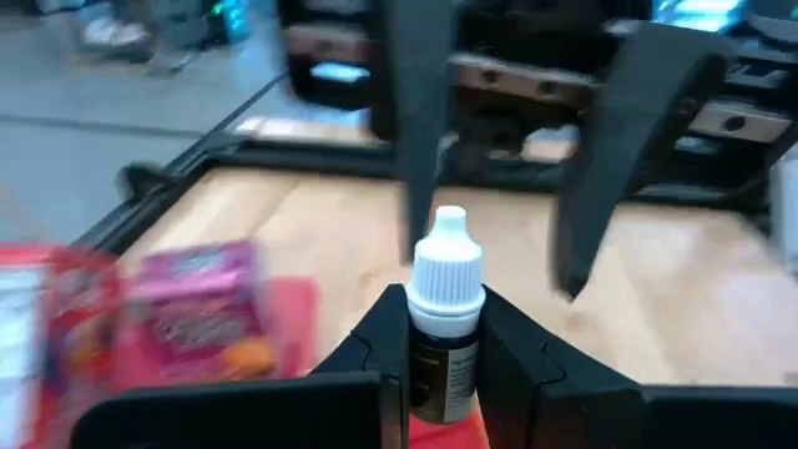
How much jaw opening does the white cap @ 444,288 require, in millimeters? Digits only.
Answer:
15
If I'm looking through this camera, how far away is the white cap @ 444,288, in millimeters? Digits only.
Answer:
84
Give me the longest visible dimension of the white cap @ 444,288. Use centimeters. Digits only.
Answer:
2.8
